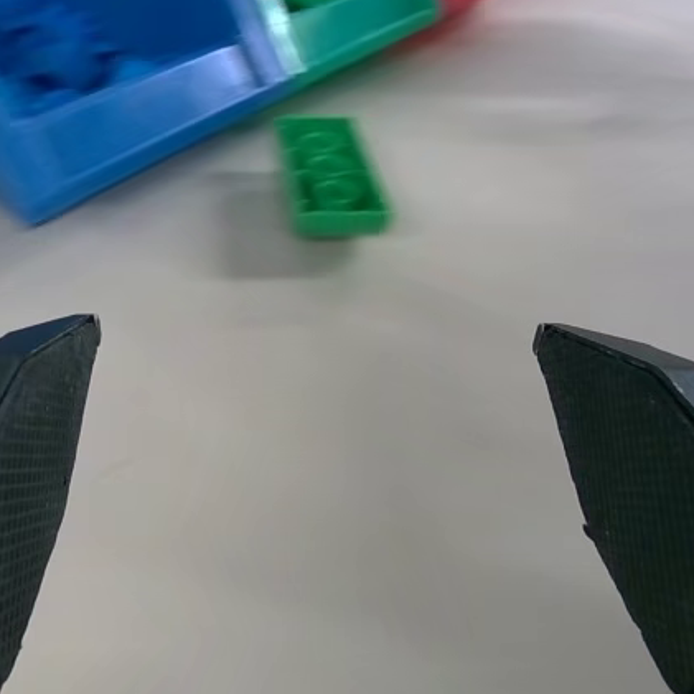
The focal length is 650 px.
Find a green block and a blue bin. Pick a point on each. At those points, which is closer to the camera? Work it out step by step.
Green block: at (337, 200), depth ≈ 21.8 cm
Blue bin: at (60, 43), depth ≈ 28.4 cm
Depths: 21.8 < 28.4
Closer: green block
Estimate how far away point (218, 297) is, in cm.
21.2
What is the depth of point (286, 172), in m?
0.226
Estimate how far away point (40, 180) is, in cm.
19.1
